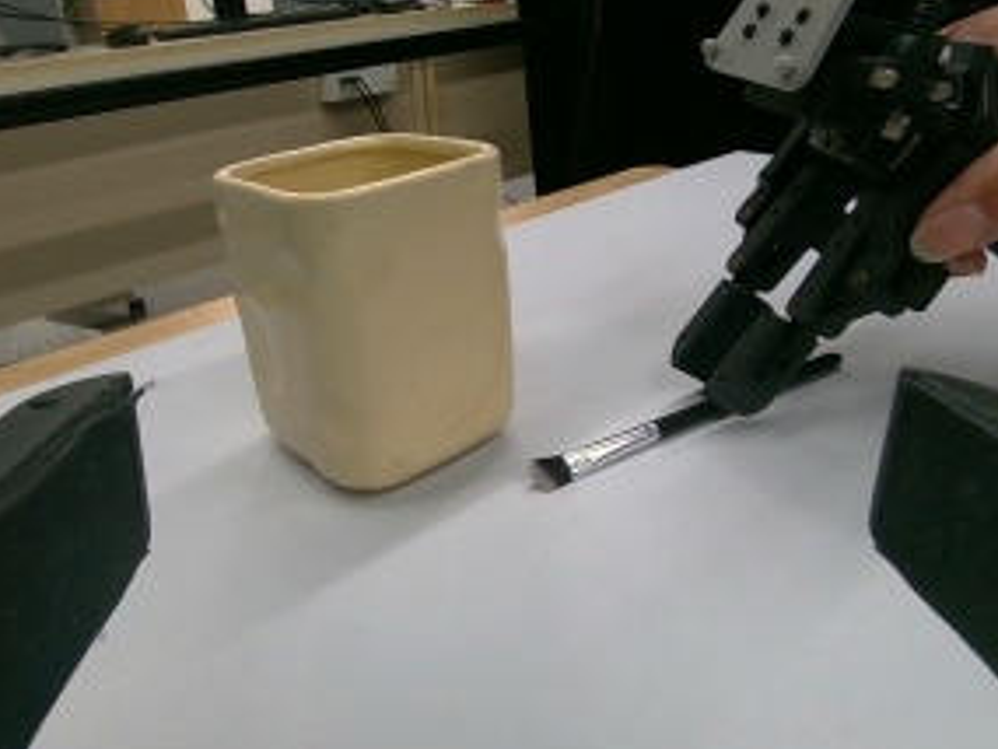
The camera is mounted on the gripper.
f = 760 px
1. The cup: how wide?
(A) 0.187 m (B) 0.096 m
(B) 0.096 m
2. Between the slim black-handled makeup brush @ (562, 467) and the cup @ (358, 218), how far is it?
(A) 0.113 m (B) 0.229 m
(A) 0.113 m
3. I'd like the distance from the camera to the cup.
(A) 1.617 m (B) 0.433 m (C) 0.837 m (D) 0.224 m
(D) 0.224 m
